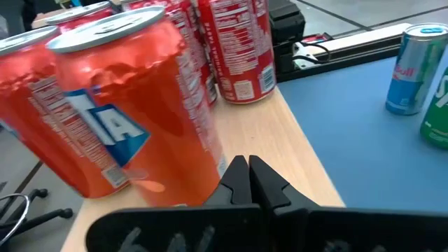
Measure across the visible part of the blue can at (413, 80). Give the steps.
Physical span ≈ 13.9 cm
Opposite edges: (405, 114), (429, 23)
Apparent span = sqrt((429 - 405)^2 + (114 - 23)^2) = 94 px
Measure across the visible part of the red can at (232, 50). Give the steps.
Physical span ≈ 5.7 cm
Opposite edges: (211, 53), (271, 45)
Apparent span = sqrt((271 - 211)^2 + (53 - 45)^2) = 61 px
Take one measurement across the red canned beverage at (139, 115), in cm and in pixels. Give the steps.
Physical span ≈ 5.6 cm
Opposite edges: (96, 133), (203, 90)
Apparent span = sqrt((203 - 96)^2 + (133 - 90)^2) = 115 px
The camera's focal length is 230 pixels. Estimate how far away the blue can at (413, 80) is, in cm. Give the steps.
Distance from the camera = focal length * physical span / apparent span = 230 * 13.9 / 94 = 34.0 cm
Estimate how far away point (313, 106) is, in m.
0.456
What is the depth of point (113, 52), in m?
0.088
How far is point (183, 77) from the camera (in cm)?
10.6
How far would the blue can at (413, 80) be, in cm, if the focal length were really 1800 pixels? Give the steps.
Distance from the camera = focal length * physical span / apparent span = 1800 * 13.9 / 94 = 266.2 cm
